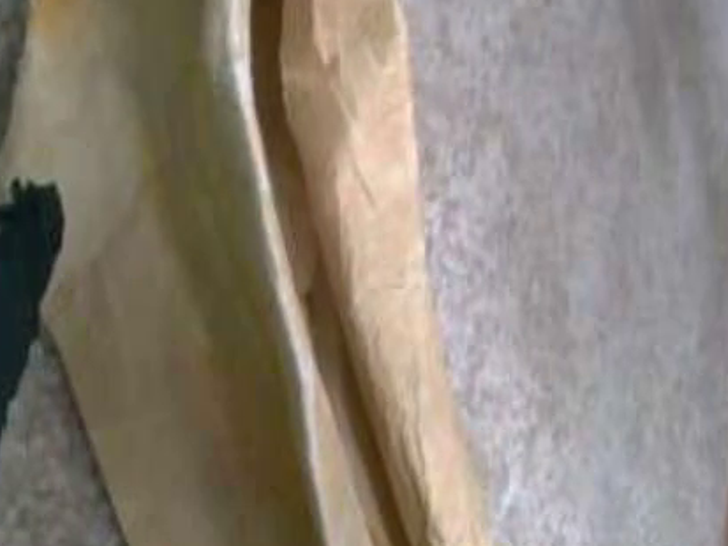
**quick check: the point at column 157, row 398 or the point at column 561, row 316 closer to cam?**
The point at column 157, row 398 is the nearer one.

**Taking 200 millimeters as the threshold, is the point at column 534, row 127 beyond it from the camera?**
Yes.

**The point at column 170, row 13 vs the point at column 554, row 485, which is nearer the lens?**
That's the point at column 170, row 13.

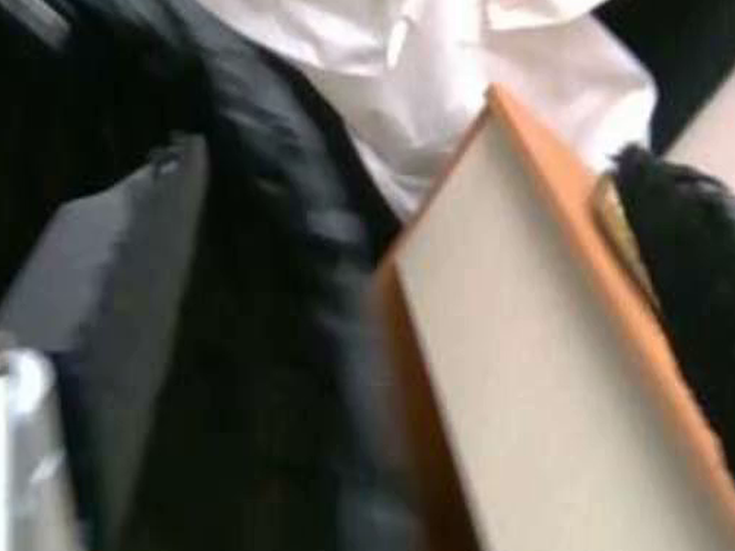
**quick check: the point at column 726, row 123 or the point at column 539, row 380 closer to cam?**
The point at column 539, row 380 is the nearer one.

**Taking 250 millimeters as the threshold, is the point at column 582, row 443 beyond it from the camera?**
Yes.

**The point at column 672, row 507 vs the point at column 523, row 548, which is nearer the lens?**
That's the point at column 672, row 507.

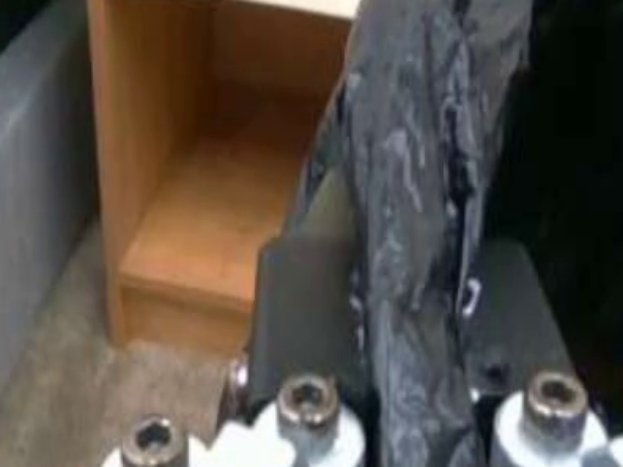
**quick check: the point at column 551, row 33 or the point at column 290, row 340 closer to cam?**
The point at column 290, row 340 is the nearer one.

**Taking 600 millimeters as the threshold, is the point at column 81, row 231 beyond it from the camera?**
Yes.

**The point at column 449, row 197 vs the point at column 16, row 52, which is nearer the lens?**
That's the point at column 449, row 197.

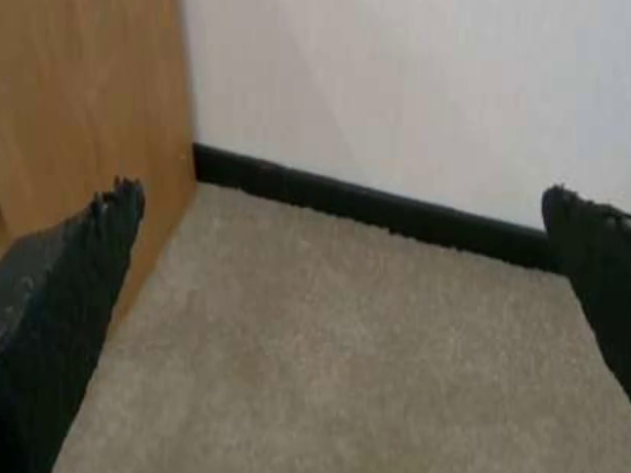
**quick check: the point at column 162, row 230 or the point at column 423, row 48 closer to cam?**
The point at column 423, row 48 is the nearer one.

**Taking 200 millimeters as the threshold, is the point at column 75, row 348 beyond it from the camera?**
No.

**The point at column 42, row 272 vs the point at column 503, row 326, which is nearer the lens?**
That's the point at column 42, row 272.

